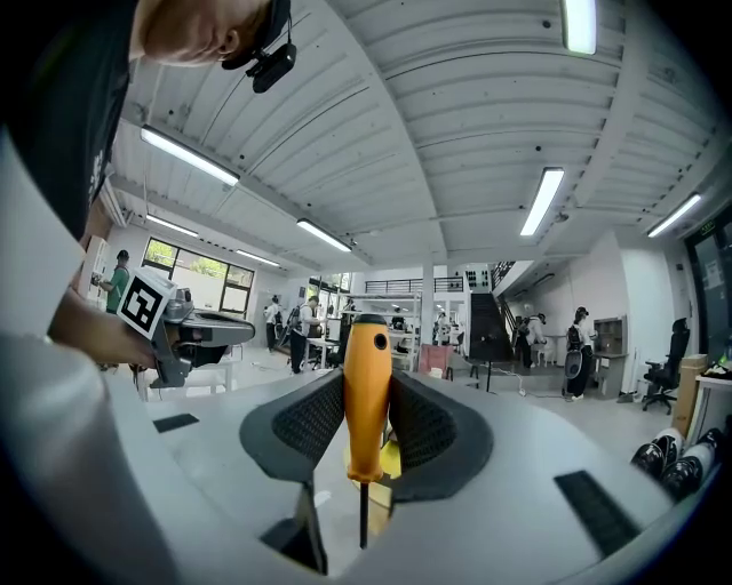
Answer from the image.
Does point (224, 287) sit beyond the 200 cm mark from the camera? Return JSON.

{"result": true}

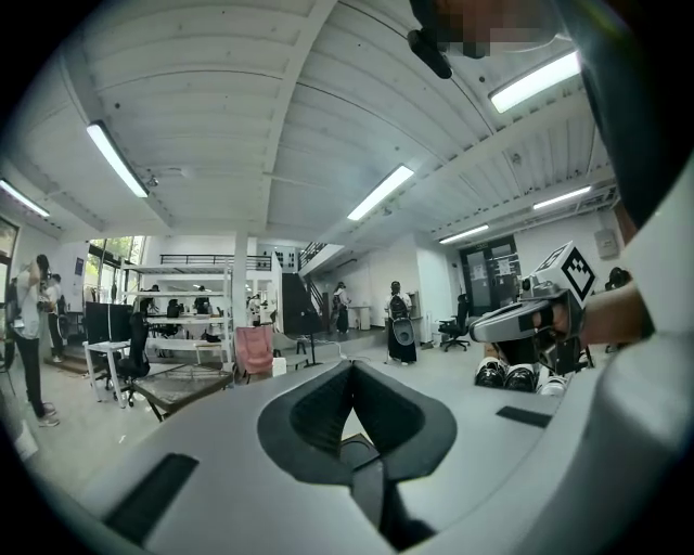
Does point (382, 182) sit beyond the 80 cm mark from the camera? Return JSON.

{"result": true}

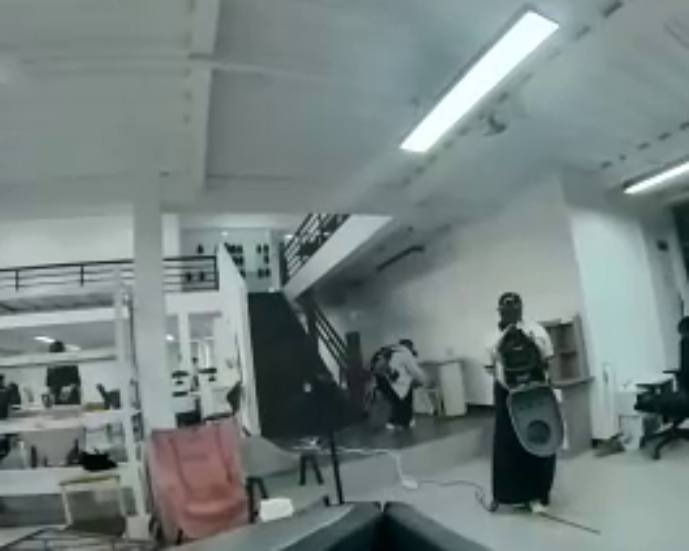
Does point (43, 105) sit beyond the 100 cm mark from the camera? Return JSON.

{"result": true}

